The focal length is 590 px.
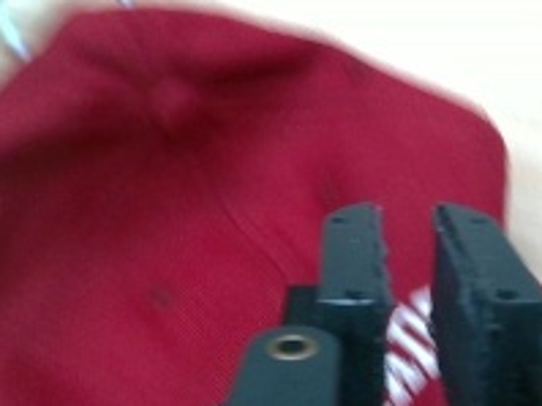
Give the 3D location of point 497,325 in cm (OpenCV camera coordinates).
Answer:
(2.9, 1.6, 7.2)

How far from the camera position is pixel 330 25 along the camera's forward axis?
0.318 metres

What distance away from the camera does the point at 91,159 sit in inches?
7.53

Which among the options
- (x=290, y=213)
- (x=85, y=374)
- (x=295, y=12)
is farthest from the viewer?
(x=295, y=12)

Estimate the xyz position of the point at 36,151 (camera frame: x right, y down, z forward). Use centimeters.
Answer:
(-6.6, -1.5, 18.0)

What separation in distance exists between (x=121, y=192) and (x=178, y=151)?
0.075ft

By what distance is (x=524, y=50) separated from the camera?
27.6 centimetres

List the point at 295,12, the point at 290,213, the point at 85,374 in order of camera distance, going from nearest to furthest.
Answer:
the point at 85,374 → the point at 290,213 → the point at 295,12

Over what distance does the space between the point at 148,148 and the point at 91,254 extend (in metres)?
0.038

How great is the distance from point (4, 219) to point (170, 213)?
0.157 ft

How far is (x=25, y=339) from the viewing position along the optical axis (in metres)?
0.178

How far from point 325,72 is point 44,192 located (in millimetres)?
98

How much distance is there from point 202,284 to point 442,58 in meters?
0.170

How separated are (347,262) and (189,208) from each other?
123 millimetres

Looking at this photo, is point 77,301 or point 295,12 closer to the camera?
point 77,301

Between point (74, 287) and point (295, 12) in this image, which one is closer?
point (74, 287)

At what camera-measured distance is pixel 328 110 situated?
204 millimetres

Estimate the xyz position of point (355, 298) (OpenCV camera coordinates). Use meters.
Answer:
(0.011, 0.012, 0.076)

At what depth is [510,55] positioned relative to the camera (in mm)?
275

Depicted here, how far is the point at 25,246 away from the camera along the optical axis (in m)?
0.184

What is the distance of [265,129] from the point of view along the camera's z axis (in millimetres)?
207

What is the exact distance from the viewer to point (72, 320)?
18.3 cm
